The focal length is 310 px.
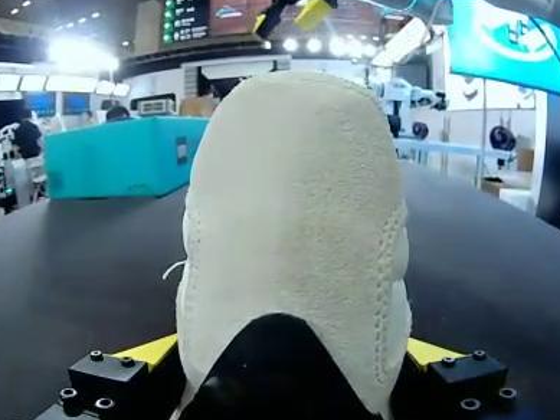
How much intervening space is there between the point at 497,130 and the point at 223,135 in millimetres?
3647

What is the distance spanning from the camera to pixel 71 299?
186 millimetres

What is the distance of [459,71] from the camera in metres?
1.183

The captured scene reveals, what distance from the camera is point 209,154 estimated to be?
85 mm

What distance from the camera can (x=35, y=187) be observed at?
3.674m

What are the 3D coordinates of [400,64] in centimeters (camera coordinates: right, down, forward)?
(223.6, -277.0, 493.0)

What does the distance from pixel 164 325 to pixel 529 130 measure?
12.038ft

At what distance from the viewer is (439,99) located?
260.3cm

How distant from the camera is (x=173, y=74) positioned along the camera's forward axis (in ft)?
18.581

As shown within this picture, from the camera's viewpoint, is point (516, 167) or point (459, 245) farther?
point (516, 167)

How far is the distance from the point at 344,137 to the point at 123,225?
0.358 meters

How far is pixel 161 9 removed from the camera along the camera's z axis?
16.509ft

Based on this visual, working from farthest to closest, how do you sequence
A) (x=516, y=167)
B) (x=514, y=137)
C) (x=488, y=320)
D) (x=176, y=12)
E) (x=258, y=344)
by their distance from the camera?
(x=176, y=12) → (x=514, y=137) → (x=516, y=167) → (x=488, y=320) → (x=258, y=344)

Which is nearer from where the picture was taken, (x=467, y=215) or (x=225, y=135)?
(x=225, y=135)

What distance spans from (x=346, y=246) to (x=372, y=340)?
2.6cm

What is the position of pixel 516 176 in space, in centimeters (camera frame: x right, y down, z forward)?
(177.1, -27.9, 178.2)

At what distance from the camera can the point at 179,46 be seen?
5358mm

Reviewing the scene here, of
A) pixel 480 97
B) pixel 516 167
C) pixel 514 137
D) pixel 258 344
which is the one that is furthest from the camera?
pixel 480 97

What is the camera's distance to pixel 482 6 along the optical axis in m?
1.014

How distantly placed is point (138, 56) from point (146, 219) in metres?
6.705

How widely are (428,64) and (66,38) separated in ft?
23.528

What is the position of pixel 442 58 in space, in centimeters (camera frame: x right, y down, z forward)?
(273.8, -263.2, 419.5)

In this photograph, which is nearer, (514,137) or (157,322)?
(157,322)
